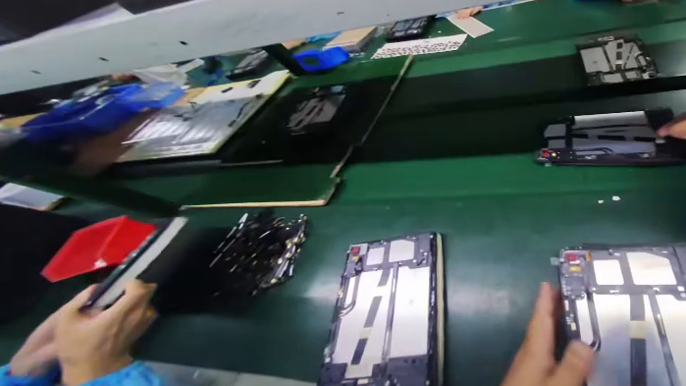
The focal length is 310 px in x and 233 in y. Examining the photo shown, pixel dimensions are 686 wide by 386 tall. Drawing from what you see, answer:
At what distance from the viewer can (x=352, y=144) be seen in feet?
2.646

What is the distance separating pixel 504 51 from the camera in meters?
0.740

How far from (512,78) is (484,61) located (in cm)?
17.2

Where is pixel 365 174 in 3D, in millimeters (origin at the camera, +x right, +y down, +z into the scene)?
(44, -51, 726)

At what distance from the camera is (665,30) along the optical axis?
470 mm

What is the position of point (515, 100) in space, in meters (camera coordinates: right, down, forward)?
(0.337, -0.253, 0.575)

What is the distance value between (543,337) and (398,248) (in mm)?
292

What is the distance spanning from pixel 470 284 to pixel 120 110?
169.2cm

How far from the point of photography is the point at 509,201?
0.493 m

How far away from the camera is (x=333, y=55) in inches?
44.65

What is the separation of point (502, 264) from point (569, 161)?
0.249 m

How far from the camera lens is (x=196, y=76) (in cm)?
177.9

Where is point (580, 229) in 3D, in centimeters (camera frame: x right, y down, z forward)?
(33.4, 8.7, 39.6)

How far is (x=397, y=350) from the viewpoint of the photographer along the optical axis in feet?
1.543

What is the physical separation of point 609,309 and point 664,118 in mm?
436

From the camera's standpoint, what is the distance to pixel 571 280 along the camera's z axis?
30.4cm

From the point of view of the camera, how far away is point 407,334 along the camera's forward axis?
470 millimetres

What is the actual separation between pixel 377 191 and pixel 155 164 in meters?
0.882
